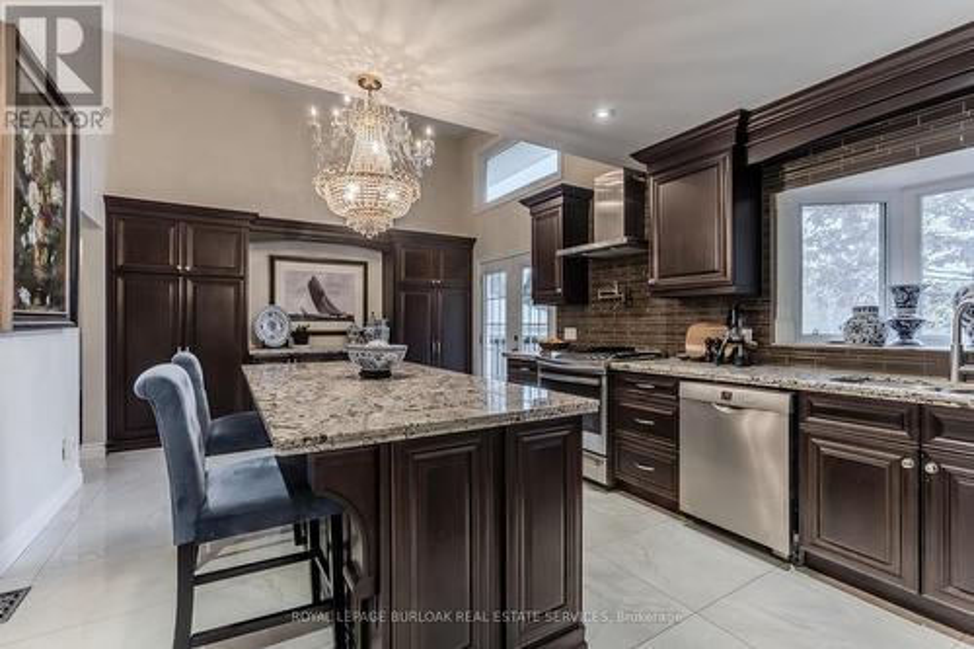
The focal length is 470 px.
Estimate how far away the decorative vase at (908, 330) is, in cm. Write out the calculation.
Opposite edges: (888, 321), (925, 321)
True size ~ 19.8 cm
Apparent size = 925 - 888 = 37 px
Distance from the camera = focal length * true size / apparent size = 470 * 19.8 / 37 = 251.5 cm
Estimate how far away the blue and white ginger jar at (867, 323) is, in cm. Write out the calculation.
Opposite edges: (841, 327), (886, 327)
True size ~ 25.1 cm
Apparent size = 886 - 841 = 45 px
Distance from the camera = focal length * true size / apparent size = 470 * 25.1 / 45 = 262.2 cm
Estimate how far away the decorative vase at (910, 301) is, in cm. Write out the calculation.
Opposite edges: (889, 287), (926, 287)
True size ~ 19.7 cm
Apparent size = 926 - 889 = 37 px
Distance from the camera = focal length * true size / apparent size = 470 * 19.7 / 37 = 250.2 cm
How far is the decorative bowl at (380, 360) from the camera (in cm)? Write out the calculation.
Opposite edges: (347, 352), (406, 352)
True size ~ 30.7 cm
Apparent size = 406 - 347 = 59 px
Distance from the camera = focal length * true size / apparent size = 470 * 30.7 / 59 = 244.6 cm
